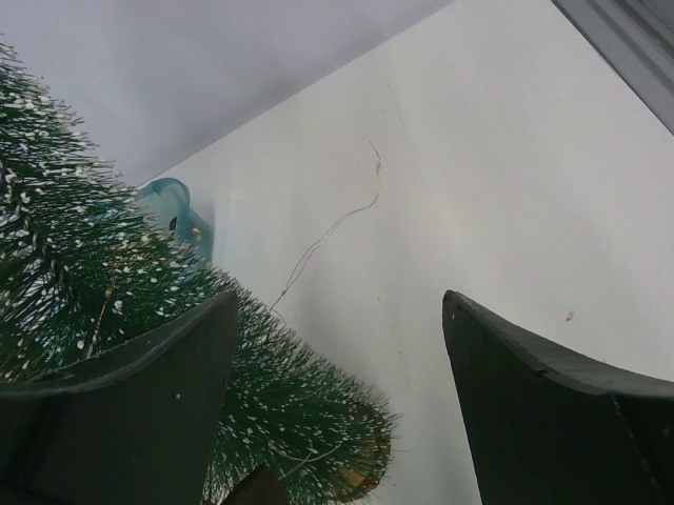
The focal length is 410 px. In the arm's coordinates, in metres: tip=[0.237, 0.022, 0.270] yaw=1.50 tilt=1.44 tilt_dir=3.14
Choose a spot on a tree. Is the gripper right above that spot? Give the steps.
Tree: pixel (92, 276)
Going straight down, the gripper lands at: (486, 412)
Offset right in the picture ≈ -0.063 m
Offset up in the picture ≈ 0.002 m
Picture right, in the arm's axes = (cos(yaw), sin(yaw)) = (cos(1.50), sin(1.50)) = (0.071, 0.997)
Picture up, in the arm's axes = (-sin(yaw), cos(yaw)) = (-0.997, 0.071)
Move = offset right × picture right + offset up × picture up = -0.063 × (0.071, 0.997) + 0.002 × (-0.997, 0.071) = (-0.006, -0.063) m
Goal = tip + move = (0.237, 0.022) + (-0.006, -0.063) = (0.231, -0.041) m
Distance to move = √((-0.006)² + (-0.063)²) = 0.063 m
Lined up (within 0.02 m)? 0.063 ≥ 0.02, so no
